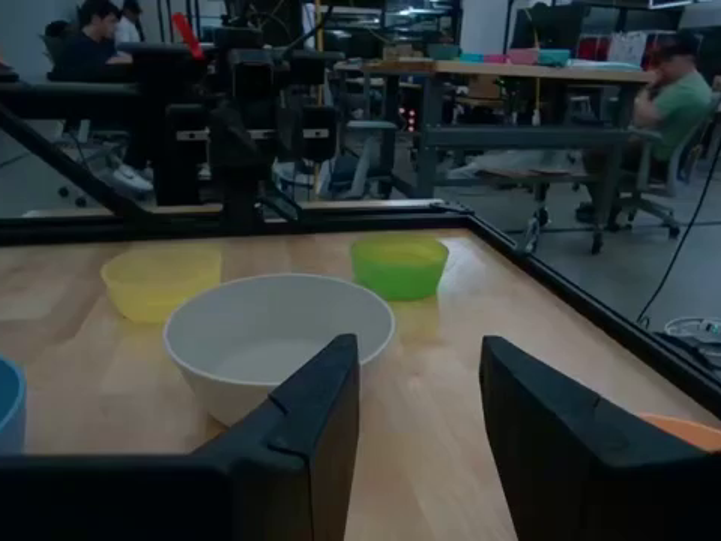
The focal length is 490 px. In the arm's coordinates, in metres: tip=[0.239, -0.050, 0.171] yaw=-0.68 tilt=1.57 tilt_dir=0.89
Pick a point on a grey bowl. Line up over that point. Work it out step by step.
Grey bowl: pixel (277, 340)
Where the gripper would land: below the image
Offset right in the image: about -0.086 m
Offset up in the image: about 0.296 m
Image right, in the arm's axes = (cos(yaw), sin(yaw)) = (cos(-0.68), sin(-0.68)) = (0.778, -0.629)
Image up, in the arm's axes = (-sin(yaw), cos(yaw)) = (0.629, 0.778)
Move = offset right * image right + offset up * image up = -0.086 * (0.778, -0.629) + 0.296 * (0.629, 0.778) = (0.119, 0.284) m
Target = tip + move = (0.239, -0.050) + (0.119, 0.284) = (0.358, 0.234) m
Length of the move = sqrt(0.119^2 + 0.284^2) = 0.308 m
Lined up before the move (within 0.02 m)? 0.308 >= 0.02, so no
